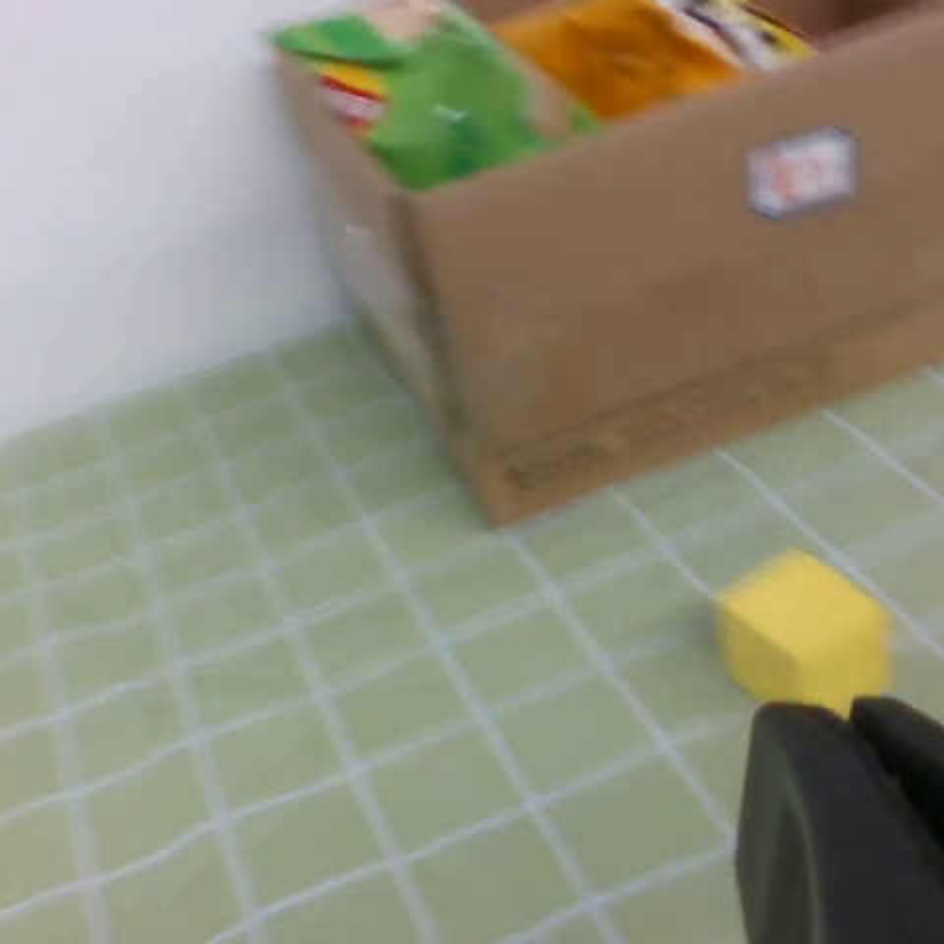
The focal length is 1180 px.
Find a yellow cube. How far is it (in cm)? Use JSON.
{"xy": [805, 626], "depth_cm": 37.3}
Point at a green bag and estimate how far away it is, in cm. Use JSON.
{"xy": [437, 89], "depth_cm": 45.2}
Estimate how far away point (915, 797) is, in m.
0.09
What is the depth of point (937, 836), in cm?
8.8
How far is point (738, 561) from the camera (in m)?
0.45
